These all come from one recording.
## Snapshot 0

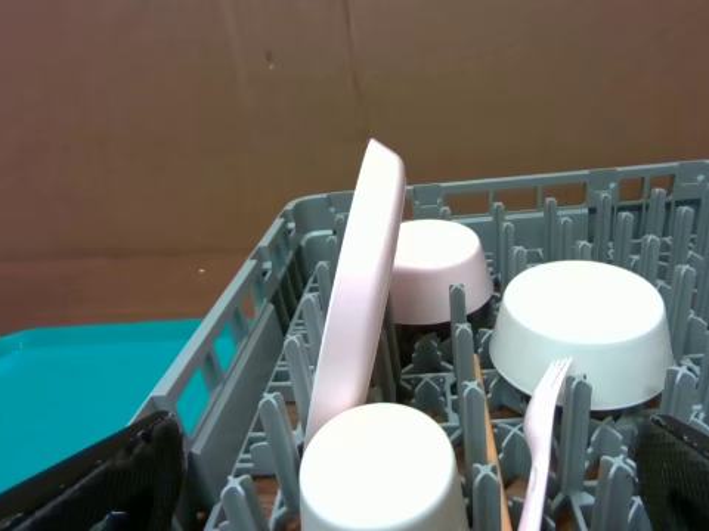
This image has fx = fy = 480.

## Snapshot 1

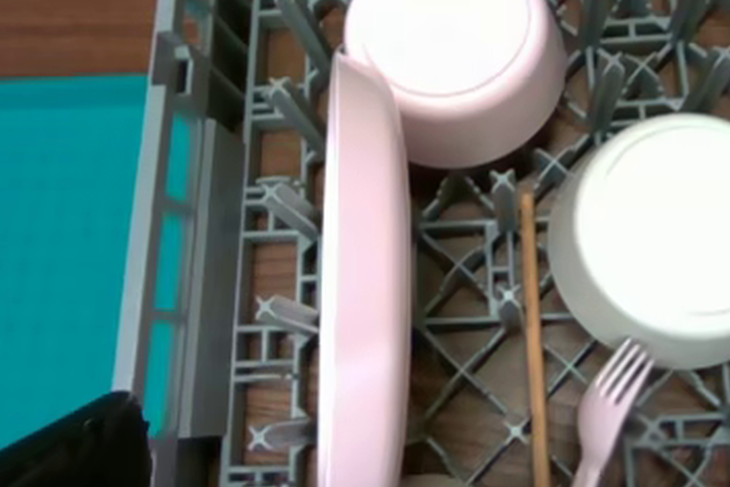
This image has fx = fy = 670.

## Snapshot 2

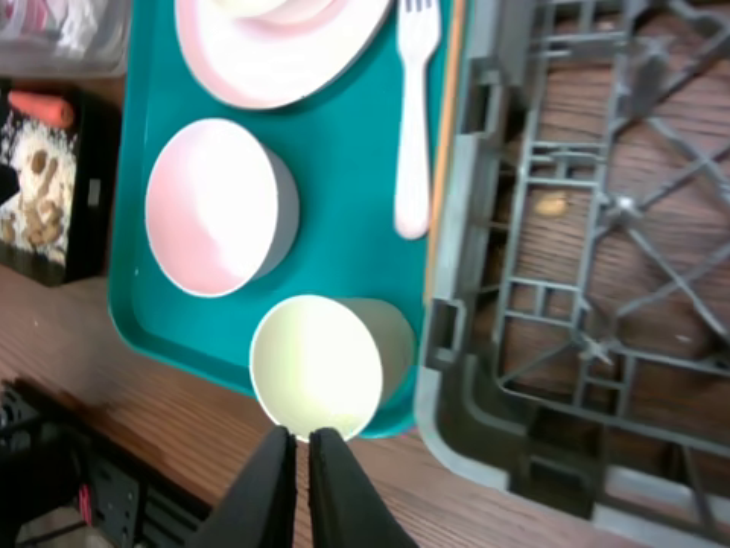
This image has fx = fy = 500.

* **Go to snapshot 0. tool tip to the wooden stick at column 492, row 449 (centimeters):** 19.1
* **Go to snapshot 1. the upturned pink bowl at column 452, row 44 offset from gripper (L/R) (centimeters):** left 0.7
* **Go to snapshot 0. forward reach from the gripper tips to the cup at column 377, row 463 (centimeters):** 5.0
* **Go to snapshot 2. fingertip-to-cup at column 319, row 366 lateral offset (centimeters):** right 1.0
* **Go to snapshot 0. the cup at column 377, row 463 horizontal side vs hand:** left
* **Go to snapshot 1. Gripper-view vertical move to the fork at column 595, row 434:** down
